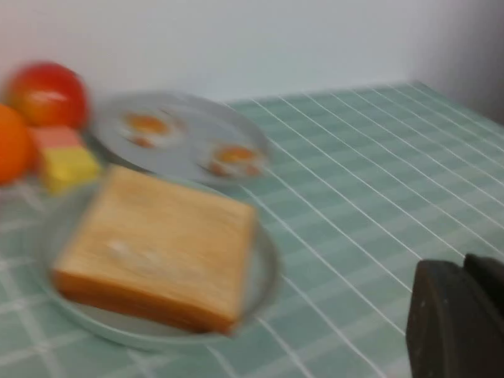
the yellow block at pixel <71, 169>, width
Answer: 42 millimeters
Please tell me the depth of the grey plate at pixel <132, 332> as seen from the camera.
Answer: 361 millimeters
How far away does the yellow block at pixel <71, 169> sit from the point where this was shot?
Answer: 457 millimeters
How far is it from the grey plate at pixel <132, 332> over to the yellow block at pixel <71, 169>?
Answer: 156 millimeters
